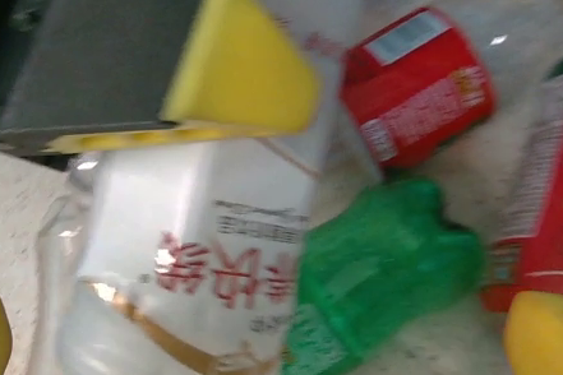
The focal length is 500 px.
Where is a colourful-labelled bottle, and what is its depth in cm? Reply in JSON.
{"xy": [432, 75], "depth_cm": 22.6}
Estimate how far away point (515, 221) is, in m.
0.192
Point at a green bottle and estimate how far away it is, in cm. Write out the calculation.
Pixel: (383, 264)
Edge pixels: (318, 228), (390, 337)
Apparent size = sqrt((390 - 318)^2 + (337 - 228)^2) = 131 px
Real size: about 5.3 cm
Distance = focal length * real size / apparent size = 500 * 5.3 / 131 = 20.2 cm
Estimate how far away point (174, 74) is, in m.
0.102
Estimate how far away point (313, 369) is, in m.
0.195
